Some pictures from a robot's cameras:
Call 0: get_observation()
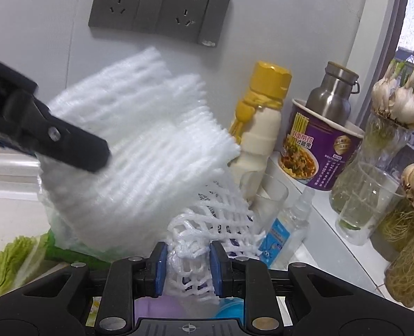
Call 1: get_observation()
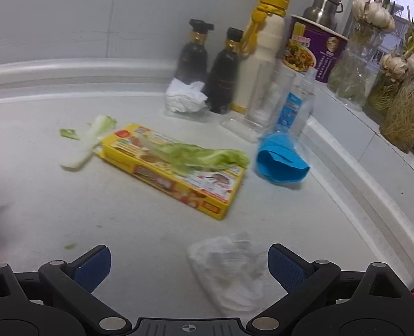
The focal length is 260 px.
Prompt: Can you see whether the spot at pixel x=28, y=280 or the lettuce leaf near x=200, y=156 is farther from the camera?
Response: the lettuce leaf near x=200, y=156

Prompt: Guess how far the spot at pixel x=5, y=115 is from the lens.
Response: approximately 0.311 m

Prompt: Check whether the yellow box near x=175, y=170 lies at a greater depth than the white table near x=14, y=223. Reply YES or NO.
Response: YES

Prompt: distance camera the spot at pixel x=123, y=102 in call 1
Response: approximately 0.413 m

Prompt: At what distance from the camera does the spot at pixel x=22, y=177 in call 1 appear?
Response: approximately 0.232 m

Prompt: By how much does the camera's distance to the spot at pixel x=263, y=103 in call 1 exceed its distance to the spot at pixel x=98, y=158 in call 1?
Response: approximately 0.161 m

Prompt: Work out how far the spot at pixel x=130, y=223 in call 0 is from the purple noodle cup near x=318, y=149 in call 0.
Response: approximately 0.292 m

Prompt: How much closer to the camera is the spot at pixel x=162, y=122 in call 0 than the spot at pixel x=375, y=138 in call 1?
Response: 0.163 m

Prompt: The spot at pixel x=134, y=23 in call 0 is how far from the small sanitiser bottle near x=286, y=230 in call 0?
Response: approximately 0.314 m

